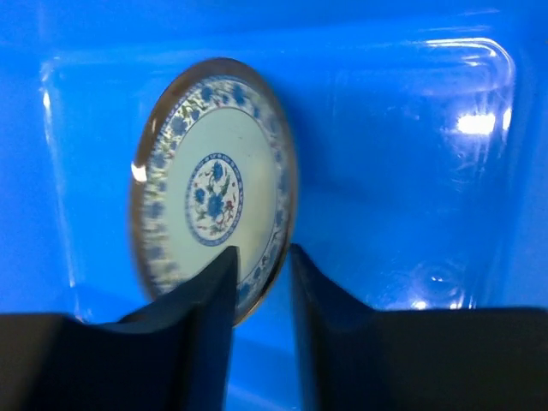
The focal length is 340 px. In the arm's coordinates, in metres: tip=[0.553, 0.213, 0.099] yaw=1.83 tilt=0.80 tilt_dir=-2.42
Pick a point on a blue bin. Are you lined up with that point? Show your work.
Blue bin: at (415, 100)
Where the gripper would land if lowered vertically: (309, 224)
Offset right in the image ≈ 0.056 m
Offset up in the image ≈ 0.066 m
Image right, in the arm's axes = (cos(yaw), sin(yaw)) = (cos(1.83), sin(1.83)) = (-0.256, 0.967)
Image up, in the arm's axes = (-sin(yaw), cos(yaw)) = (-0.967, -0.256)
Move = offset right × image right + offset up × image up = 0.056 × (-0.256, 0.967) + 0.066 × (-0.967, -0.256) = (-0.078, 0.037) m
Target = tip + move = (0.553, 0.213) + (-0.078, 0.037) = (0.475, 0.250) m
Distance to move = √((-0.078)² + 0.037²) = 0.086 m
Lined up (within 0.02 m)? 0.086 ≥ 0.02, so no
